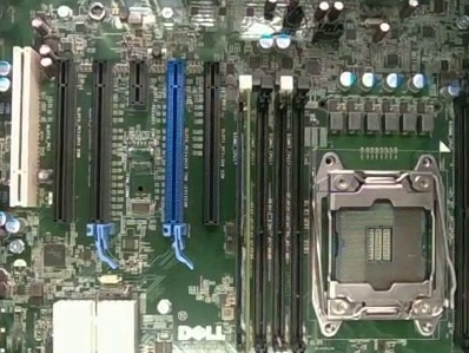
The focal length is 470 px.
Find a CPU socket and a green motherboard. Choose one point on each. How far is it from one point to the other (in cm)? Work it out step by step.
CPU socket: pixel (382, 263), depth ~ 26.2 cm
Green motherboard: pixel (101, 237), depth ~ 24.7 cm
Gap in the image plane ~ 15.5 cm
Depth gap = 26.2 - 24.7 = 1.5 cm
Total distance = sqrt(gap in the image plane**2 + depth gap**2) = sqrt(15.5**2 + 1.5**2) = 15.6 cm
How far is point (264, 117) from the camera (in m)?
0.262
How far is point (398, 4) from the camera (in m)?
0.267
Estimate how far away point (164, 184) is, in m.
0.261
